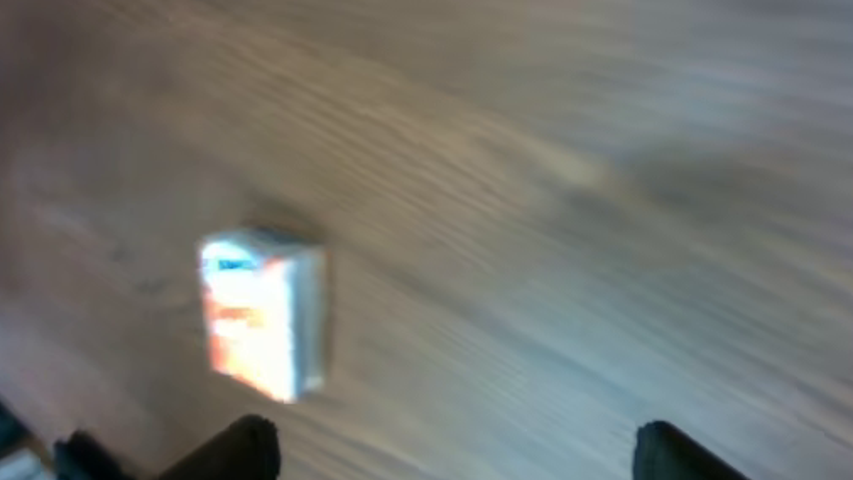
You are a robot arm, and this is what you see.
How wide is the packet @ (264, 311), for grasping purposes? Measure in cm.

The width across the packet @ (264, 311) works out to 5.6cm.

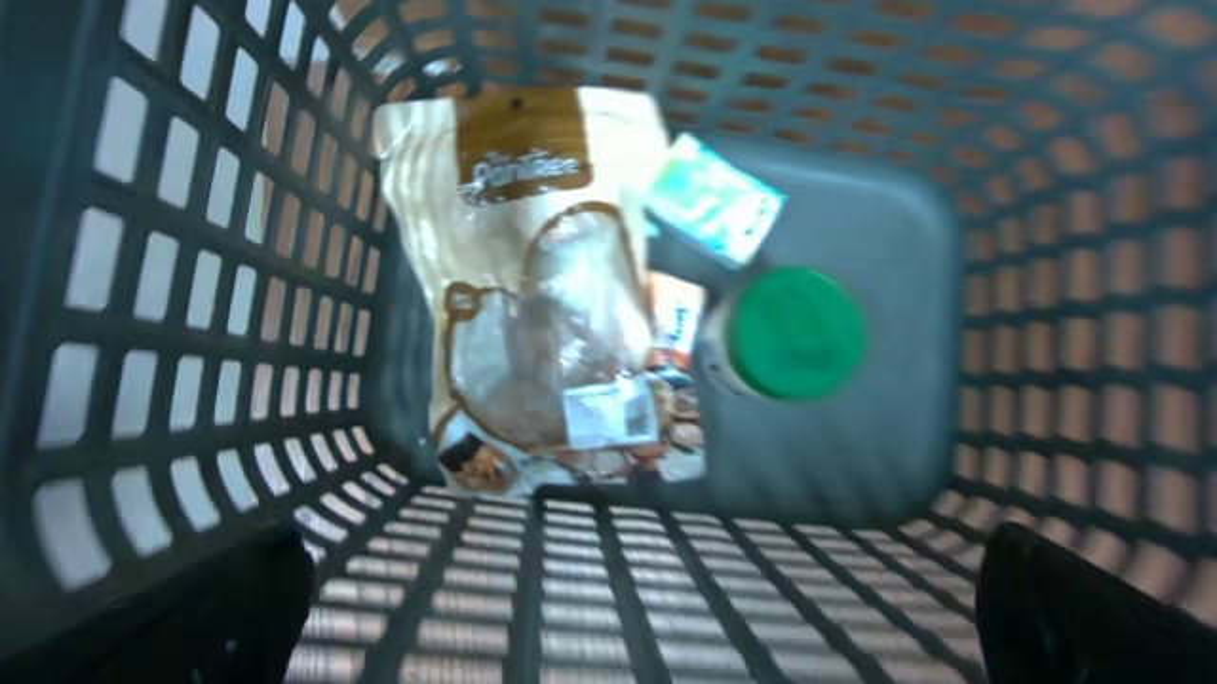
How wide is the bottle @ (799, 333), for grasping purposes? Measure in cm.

The width across the bottle @ (799, 333) works out to 8.4cm.

